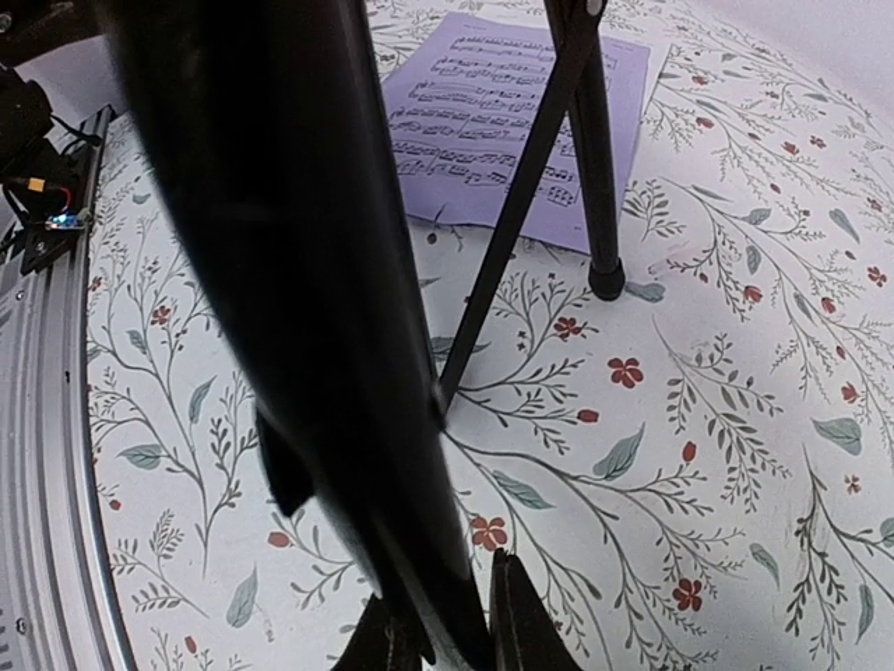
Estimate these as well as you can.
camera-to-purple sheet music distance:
33.2 cm.
